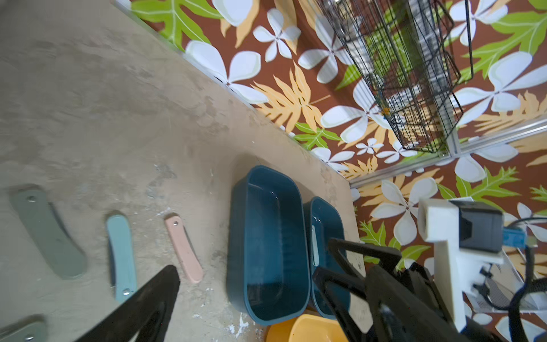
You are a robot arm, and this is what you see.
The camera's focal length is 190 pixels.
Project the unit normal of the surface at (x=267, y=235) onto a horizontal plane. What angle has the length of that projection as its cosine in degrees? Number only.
88
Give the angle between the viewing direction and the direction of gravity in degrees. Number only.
52
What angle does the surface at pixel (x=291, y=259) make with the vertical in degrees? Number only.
7
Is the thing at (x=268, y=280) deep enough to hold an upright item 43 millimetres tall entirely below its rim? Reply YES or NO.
YES
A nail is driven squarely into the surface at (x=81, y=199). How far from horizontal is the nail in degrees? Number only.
90
